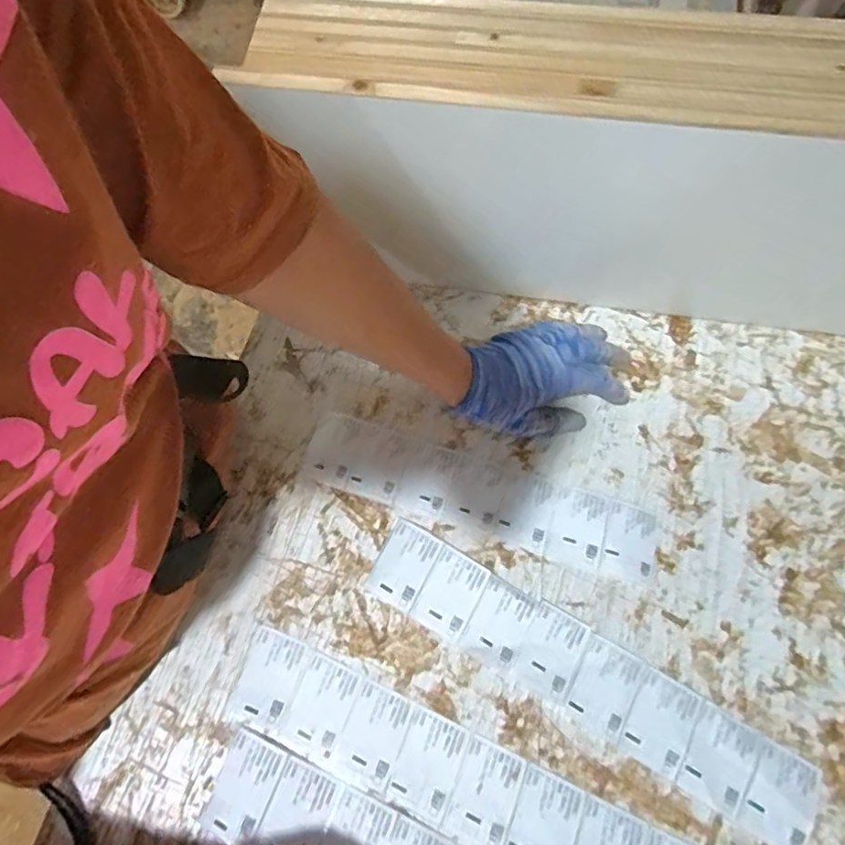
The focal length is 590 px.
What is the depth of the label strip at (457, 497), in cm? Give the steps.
Opposite edges: (308, 445), (653, 555)
Physical size ~ 28.8 cm
Size in pixels = sqrt((653 - 308)**2 + (555 - 445)**2) = 362 px
Distance from the camera = focal length * physical size / size in pixels = 590 * 28.8 / 362 = 46.9 cm
